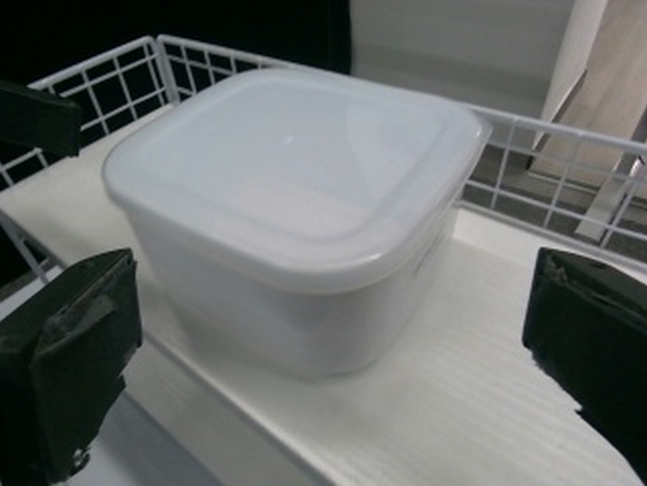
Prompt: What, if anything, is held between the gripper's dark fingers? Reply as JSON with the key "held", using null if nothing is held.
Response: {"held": null}

Prompt: How much distance separates the camera from the point at [308, 41]? Reply in plain English.
Response: The point at [308, 41] has a depth from the camera of 142.0 cm.

Prompt: How far is the point at [290, 144] from where the picture was taken? Reply in plain English.
Response: The point at [290, 144] sits 16.8 cm from the camera.

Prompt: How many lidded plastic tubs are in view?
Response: One

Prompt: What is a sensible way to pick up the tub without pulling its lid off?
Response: Grip the sides below the lid

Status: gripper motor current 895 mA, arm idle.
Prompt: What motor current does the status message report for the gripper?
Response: The reported gripper motor current is 895 mA.

Prompt: Can you tell how much farther the camera is from the point at [213, 39] than from the point at [85, 193]? Reply in plain English.
Response: The range offset of the point at [213, 39] beyond the point at [85, 193] is 92.2 cm.

